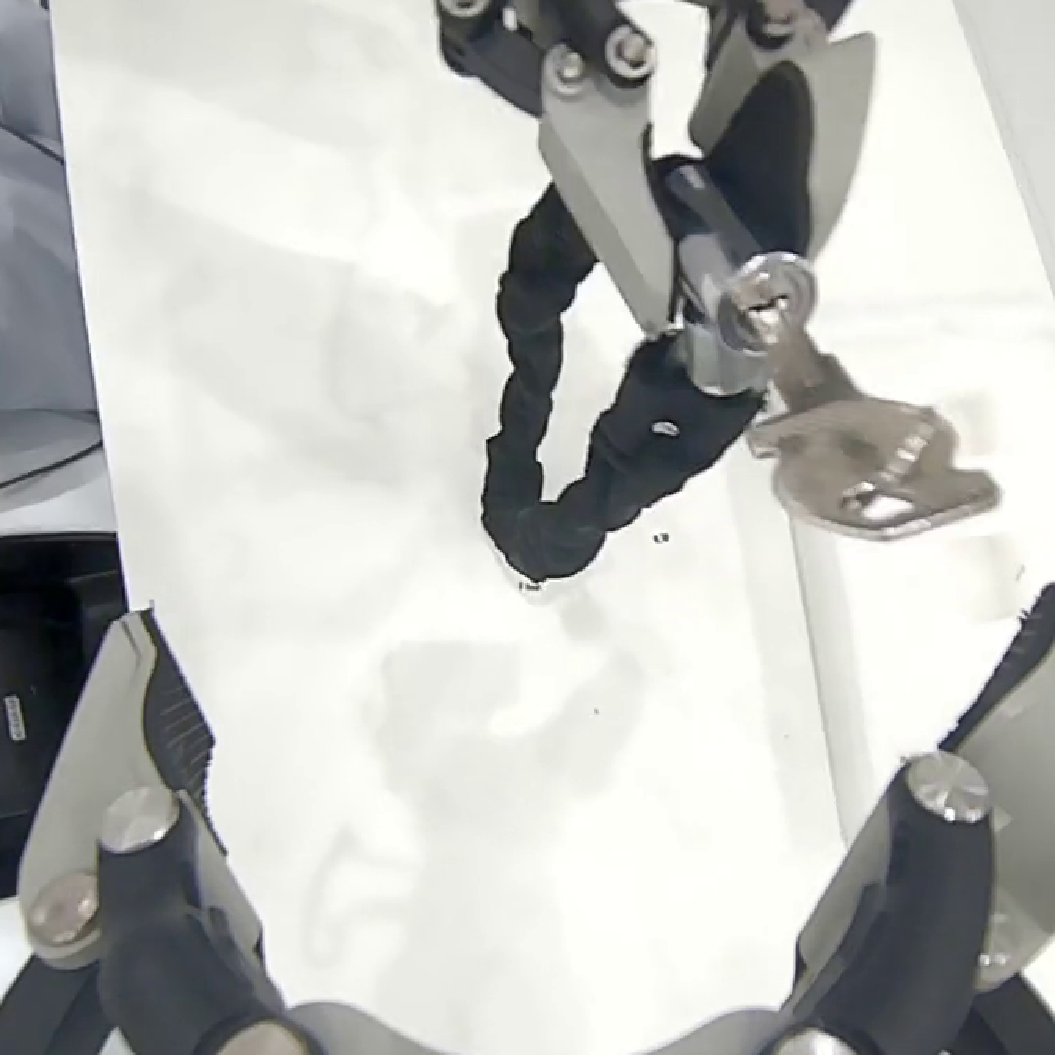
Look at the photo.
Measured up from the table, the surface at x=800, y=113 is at 307 millimeters.
